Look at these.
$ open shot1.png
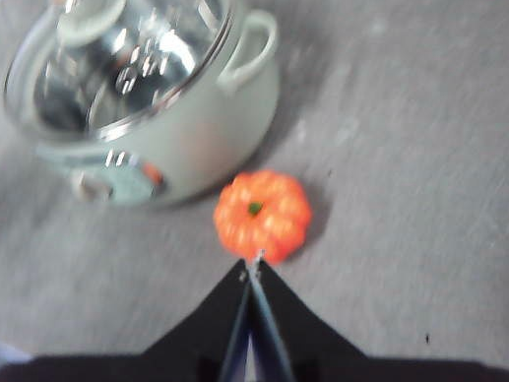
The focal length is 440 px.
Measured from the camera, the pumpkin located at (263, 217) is 36 centimetres away.
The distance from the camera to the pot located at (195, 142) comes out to 37 centimetres.
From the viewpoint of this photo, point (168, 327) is 40 centimetres away.
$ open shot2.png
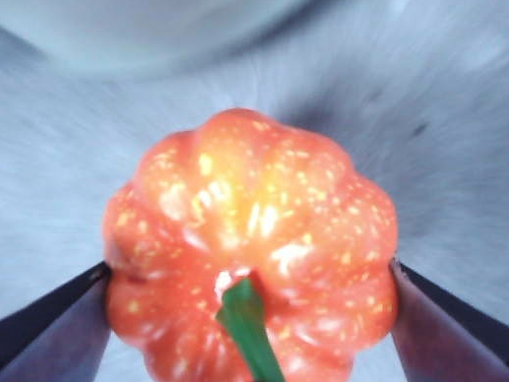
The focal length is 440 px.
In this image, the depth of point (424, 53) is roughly 20 centimetres.
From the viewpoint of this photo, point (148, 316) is 11 centimetres away.
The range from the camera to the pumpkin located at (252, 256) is 10 centimetres.
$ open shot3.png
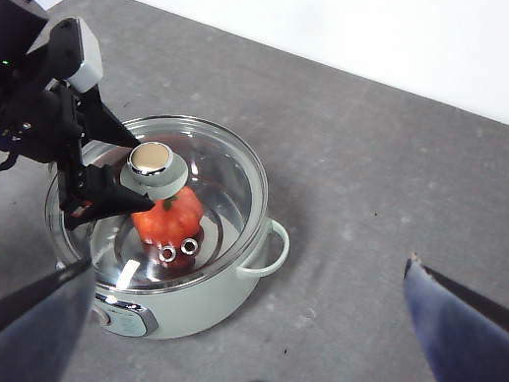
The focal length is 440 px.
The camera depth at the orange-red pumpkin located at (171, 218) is 51 centimetres.
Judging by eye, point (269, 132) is 74 centimetres from the camera.
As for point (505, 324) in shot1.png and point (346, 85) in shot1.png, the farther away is point (346, 85) in shot1.png.
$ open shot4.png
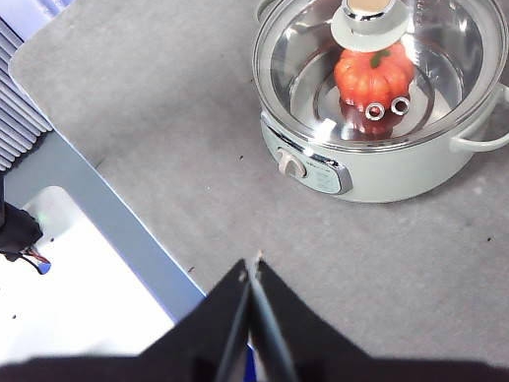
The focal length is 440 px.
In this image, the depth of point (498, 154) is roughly 50 centimetres.
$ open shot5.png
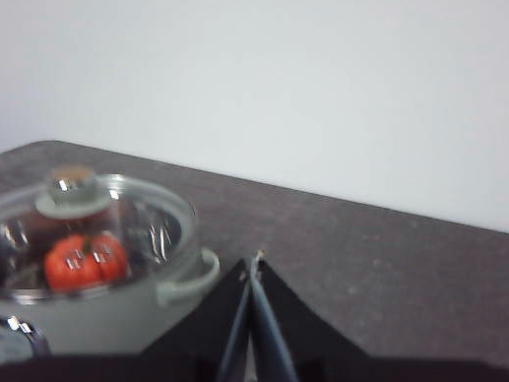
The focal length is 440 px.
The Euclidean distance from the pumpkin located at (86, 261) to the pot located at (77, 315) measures 11 centimetres.
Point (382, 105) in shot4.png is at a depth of 48 centimetres.
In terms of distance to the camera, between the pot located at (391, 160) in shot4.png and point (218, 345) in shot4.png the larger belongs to the pot located at (391, 160) in shot4.png.
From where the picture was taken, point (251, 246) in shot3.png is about 46 centimetres away.
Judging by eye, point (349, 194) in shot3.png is 66 centimetres from the camera.
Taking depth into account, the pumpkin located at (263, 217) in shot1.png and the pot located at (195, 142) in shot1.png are 9 centimetres apart.
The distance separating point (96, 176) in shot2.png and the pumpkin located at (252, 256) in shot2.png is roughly 13 centimetres.
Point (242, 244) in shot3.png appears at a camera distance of 45 centimetres.
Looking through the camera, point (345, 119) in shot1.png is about 44 centimetres away.
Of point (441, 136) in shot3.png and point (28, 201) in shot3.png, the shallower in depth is point (28, 201) in shot3.png.
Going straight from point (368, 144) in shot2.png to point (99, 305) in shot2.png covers 13 centimetres.
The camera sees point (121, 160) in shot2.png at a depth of 21 centimetres.
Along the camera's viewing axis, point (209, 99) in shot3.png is 78 centimetres out.
